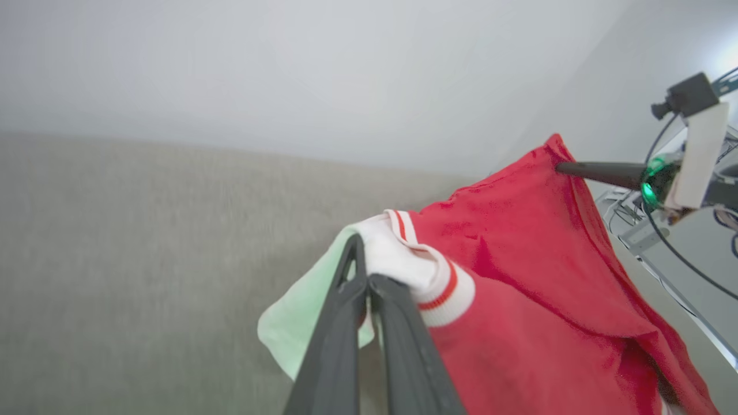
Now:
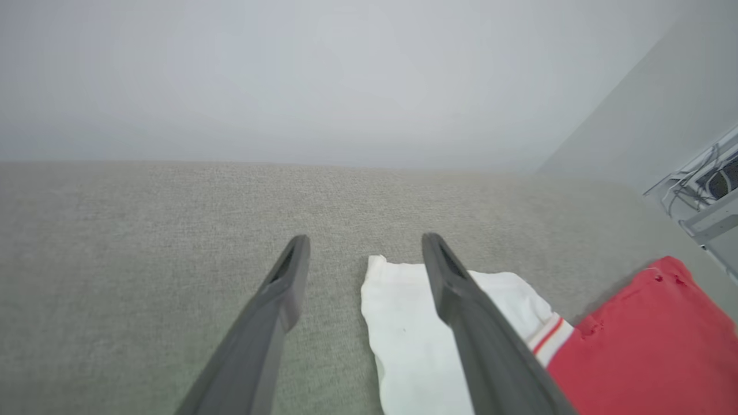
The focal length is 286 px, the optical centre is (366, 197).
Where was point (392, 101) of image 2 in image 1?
[340, 89]
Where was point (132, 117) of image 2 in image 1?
[68, 92]
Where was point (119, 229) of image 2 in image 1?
[50, 192]
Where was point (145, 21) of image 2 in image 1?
out of view
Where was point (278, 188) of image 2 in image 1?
[223, 162]
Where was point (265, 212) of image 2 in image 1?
[208, 182]
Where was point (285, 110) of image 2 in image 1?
[233, 92]
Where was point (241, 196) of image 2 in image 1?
[183, 167]
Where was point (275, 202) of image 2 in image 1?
[219, 173]
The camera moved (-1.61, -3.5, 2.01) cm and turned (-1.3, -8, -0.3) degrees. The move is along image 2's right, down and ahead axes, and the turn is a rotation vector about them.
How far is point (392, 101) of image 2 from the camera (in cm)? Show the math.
Match in image 1: (340, 89)
Lens distortion: small
With the camera's turn undone = (340, 89) rotated by (1.3, 8, 0.3) degrees = (381, 82)
Parallax in y = 82 - 101 = -19 px
Pixels from centre = 82 - 197 = -115 px
Depth = (focal length * move down - pixels from centre * move ahead) / parallax = (286 * (-3.5) - (-115) * 2.01) / (-19) = (-1001 - (-231.15)) / (-19) = -769.85 / (-19) = 40.5 cm
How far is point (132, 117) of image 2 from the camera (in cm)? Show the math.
Match in image 1: (68, 92)
Lens distortion: too large to triangulate
Depth ~ 34.0 cm
